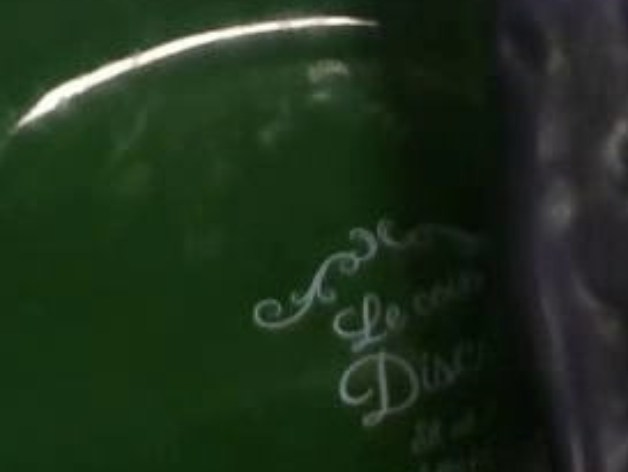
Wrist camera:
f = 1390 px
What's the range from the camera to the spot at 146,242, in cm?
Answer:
23.3 cm.
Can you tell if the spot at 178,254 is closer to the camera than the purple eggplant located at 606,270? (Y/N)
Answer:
N.
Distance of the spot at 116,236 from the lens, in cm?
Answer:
23.2 cm.
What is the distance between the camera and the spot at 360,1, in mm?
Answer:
267 mm.
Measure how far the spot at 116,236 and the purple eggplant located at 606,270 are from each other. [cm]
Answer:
9.0 cm.
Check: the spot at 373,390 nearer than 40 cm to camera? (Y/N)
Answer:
Y.
